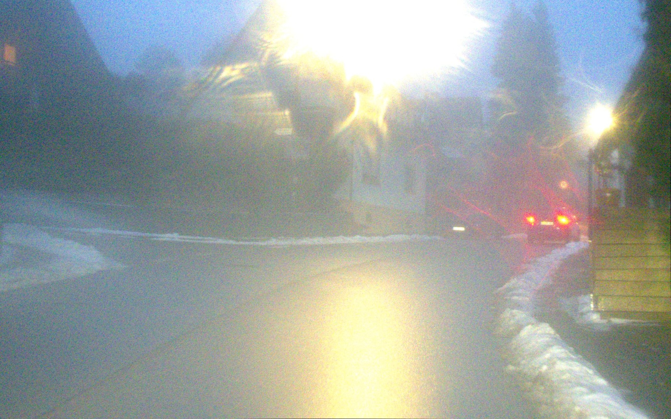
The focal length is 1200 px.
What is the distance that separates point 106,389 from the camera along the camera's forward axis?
9.22 m

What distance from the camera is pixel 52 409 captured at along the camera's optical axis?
8.42 metres

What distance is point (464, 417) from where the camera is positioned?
335 inches

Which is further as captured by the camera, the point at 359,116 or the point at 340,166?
the point at 359,116

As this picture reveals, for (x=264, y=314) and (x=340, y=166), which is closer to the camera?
(x=264, y=314)

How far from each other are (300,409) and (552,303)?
965 cm

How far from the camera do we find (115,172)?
3703cm

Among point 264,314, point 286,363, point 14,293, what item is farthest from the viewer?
point 14,293

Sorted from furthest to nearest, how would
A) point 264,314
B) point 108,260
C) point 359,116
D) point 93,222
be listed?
point 359,116, point 93,222, point 108,260, point 264,314

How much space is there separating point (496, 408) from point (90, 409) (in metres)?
2.94

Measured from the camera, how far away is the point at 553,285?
22.3 meters

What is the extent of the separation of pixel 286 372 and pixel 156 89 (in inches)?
1473

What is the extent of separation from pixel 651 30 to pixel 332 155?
32914 mm

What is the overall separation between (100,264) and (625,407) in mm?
15107

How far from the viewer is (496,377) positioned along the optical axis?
10572 mm

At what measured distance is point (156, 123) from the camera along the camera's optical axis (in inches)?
1472

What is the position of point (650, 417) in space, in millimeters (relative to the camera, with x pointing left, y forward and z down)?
(-2195, 8286, 1456)

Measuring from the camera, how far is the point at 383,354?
11792 mm

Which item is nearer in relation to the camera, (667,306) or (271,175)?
(667,306)

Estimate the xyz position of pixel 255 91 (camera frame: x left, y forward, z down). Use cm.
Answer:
(340, 5274, -499)

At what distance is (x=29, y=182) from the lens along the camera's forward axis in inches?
1483

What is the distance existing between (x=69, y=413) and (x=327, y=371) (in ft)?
9.81

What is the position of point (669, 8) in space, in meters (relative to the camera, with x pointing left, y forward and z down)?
(-3.46, 12.35, -2.01)
